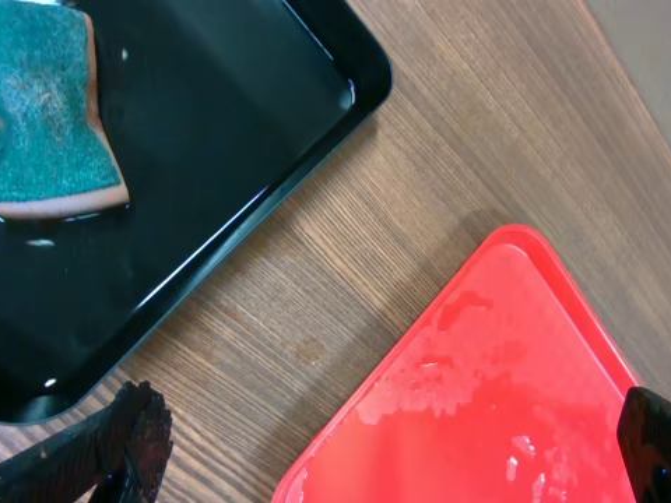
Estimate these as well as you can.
To reach the black tray at (211,133), how far do I go left or right, up or down, forward or back, in cm? Just the number. Use signs: + is left and down and forward.
Answer: (10.6, -1.9, 19.7)
how much to move the arm left or right and up or down so it lines up with the green sponge at (37,112)
In cm, please. Just the number. Count left and down as positive.
Answer: (15.8, -4.1)
What is the depth gap between the gripper fingertips and the green sponge at (37,112), along the approach direction only, in cm? Just the number.
Answer: 13.5
